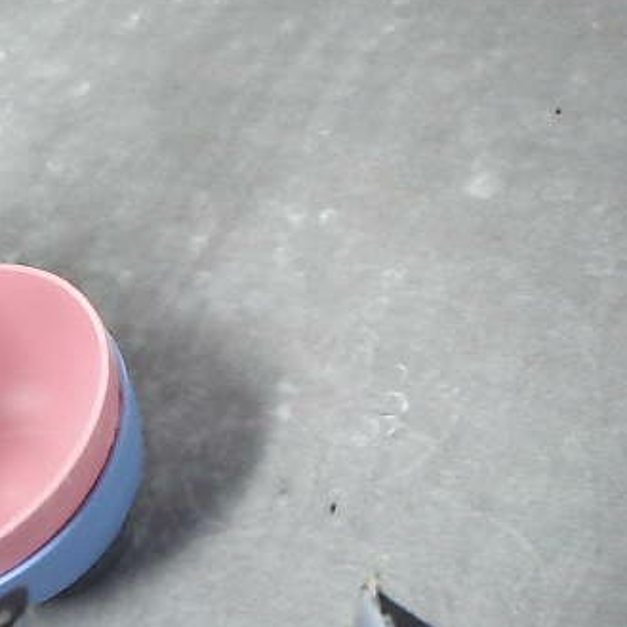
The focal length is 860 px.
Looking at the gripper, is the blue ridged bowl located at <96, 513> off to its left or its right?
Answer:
left
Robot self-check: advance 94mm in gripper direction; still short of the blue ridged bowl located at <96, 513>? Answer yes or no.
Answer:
Yes
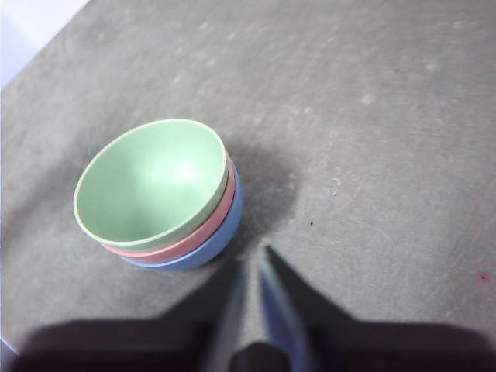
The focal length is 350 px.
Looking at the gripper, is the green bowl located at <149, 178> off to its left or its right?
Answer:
left
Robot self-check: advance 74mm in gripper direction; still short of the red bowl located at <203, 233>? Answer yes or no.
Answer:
Yes
